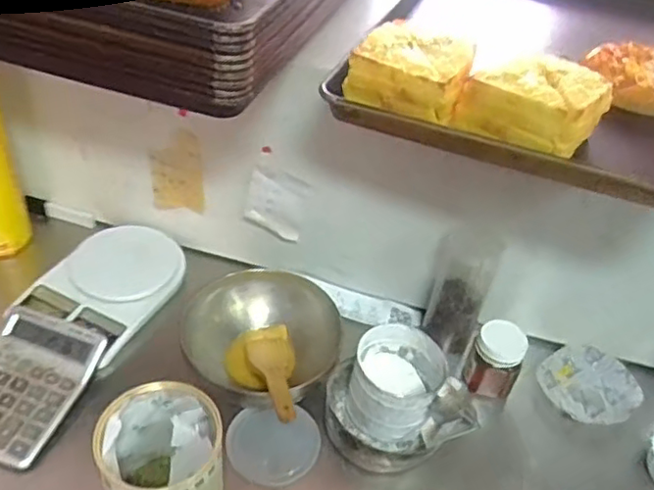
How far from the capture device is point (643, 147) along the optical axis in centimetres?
75.8

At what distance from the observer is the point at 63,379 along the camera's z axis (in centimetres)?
79.4

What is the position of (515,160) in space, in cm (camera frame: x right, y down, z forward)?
(17.7, -8.0, 59.2)

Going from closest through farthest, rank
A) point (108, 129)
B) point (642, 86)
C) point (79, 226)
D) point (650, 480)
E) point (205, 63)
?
1. point (205, 63)
2. point (642, 86)
3. point (650, 480)
4. point (108, 129)
5. point (79, 226)

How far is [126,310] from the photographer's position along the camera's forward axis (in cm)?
87.5

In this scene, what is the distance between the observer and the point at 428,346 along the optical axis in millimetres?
794

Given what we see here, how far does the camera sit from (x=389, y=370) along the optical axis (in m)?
0.854

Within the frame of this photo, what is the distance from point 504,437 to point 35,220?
0.769 metres

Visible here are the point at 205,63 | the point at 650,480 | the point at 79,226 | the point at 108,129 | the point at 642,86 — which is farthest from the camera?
the point at 79,226

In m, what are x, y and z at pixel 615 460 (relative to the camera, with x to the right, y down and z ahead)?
(0.366, 0.273, 0.802)

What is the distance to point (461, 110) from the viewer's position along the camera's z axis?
627 mm

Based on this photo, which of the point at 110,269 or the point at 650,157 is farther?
the point at 110,269

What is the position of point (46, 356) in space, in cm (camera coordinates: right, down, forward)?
(-35.6, 14.1, 80.2)

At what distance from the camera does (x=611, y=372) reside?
0.867 m

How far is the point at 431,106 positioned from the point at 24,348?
0.582 m

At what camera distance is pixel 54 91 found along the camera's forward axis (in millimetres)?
855

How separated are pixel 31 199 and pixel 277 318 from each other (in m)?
0.457

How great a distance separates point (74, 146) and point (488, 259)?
0.607 m

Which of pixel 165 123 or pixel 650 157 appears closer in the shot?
pixel 650 157

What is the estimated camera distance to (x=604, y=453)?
0.795 metres

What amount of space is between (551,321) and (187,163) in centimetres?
56.1

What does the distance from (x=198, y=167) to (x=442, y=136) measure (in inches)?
15.97
